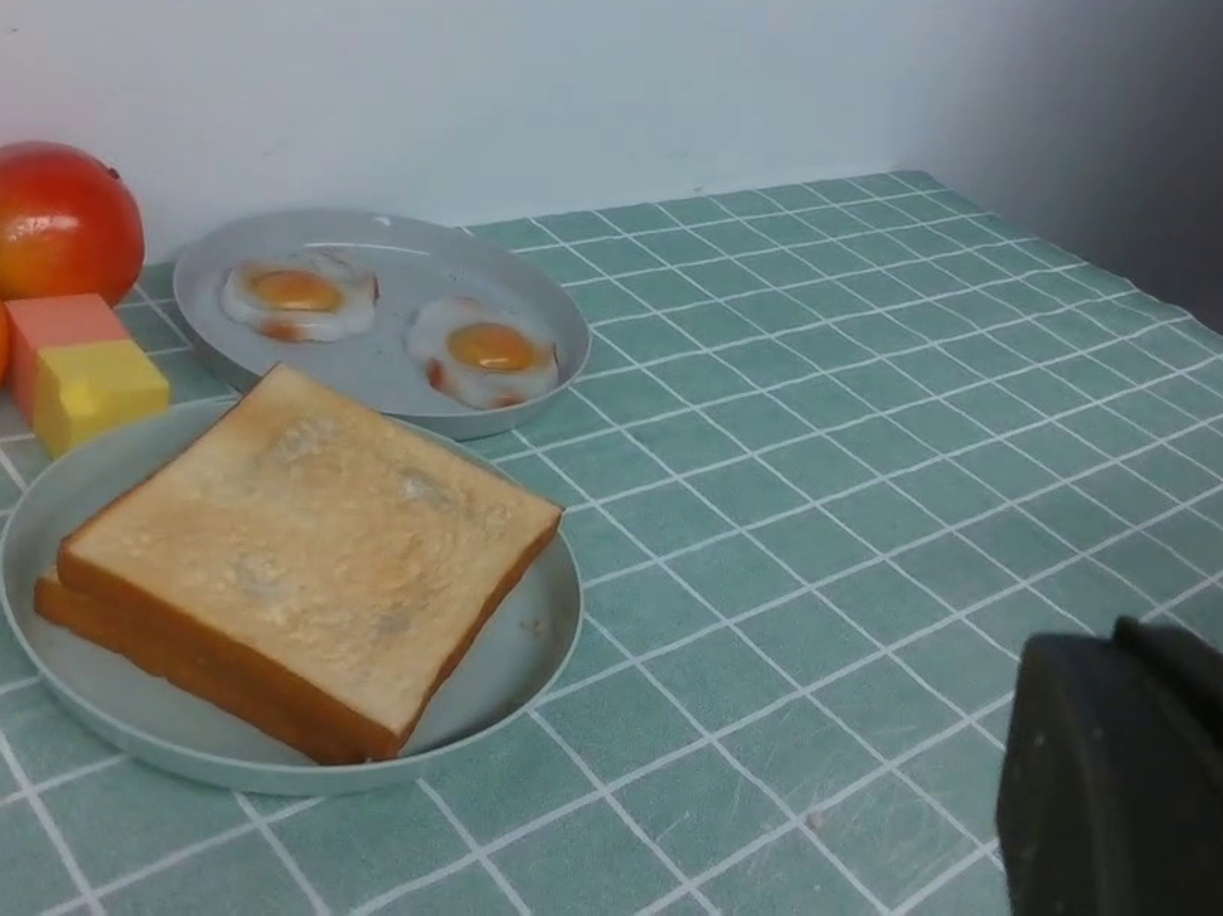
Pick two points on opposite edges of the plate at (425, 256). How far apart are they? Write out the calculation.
Real span ≈ 19.0 cm
Opposite edges: (175, 270), (585, 363)
Apparent span = sqrt((585 - 175)^2 + (363 - 270)^2) = 420 px
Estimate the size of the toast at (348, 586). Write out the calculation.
Real span ≈ 11.2 cm
Opposite edges: (145, 480), (467, 649)
Apparent span = sqrt((467 - 145)^2 + (649 - 480)^2) = 364 px
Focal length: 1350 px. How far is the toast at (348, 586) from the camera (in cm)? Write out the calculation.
Distance from the camera = focal length * real span / apparent span = 1350 * 11.2 / 364 = 41.5 cm
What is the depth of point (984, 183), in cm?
104.6
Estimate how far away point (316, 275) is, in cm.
63.2
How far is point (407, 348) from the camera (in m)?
0.612
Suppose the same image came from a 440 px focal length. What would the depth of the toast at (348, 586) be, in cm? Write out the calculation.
Distance from the camera = focal length * real span / apparent span = 440 * 11.2 / 364 = 13.5 cm
